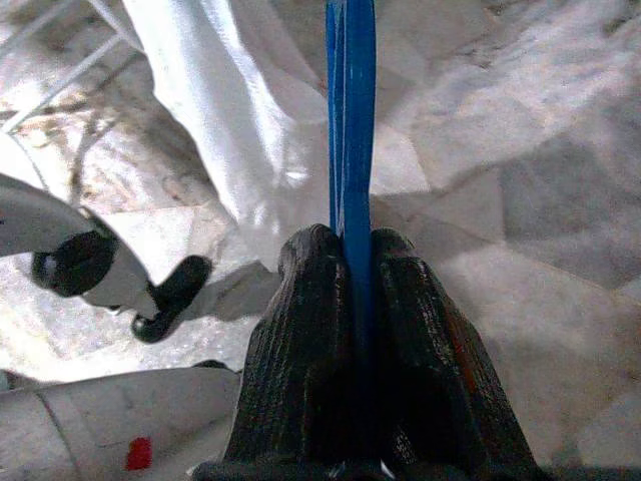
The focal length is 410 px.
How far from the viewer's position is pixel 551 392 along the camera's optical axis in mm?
643

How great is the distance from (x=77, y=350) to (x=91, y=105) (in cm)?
58.3

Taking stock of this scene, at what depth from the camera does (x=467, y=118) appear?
2.733 feet

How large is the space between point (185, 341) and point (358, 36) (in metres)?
0.746

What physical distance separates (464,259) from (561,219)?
0.191 metres

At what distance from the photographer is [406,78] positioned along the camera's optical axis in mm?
886

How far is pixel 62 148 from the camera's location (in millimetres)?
942

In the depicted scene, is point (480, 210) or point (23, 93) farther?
point (23, 93)

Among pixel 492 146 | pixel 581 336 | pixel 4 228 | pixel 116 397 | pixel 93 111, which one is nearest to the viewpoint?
pixel 116 397

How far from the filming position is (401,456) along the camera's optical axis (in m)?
0.061

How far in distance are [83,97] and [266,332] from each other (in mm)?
1150

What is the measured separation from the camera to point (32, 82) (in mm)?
1039

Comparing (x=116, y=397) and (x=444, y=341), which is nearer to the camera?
(x=444, y=341)

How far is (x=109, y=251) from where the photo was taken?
1.521ft

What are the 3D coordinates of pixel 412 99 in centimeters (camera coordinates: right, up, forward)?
(19.2, 29.0, 86.5)

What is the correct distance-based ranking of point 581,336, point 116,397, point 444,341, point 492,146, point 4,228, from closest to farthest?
1. point 444,341
2. point 116,397
3. point 4,228
4. point 581,336
5. point 492,146

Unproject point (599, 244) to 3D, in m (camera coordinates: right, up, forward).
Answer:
(0.486, -0.014, 0.709)

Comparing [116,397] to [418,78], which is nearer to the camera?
[116,397]

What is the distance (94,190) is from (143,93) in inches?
10.43

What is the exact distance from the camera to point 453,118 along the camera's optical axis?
0.837m

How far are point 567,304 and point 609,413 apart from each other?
17.1cm

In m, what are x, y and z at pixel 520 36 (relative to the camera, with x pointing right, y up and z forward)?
(0.434, 0.436, 0.885)

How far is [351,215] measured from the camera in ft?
0.250
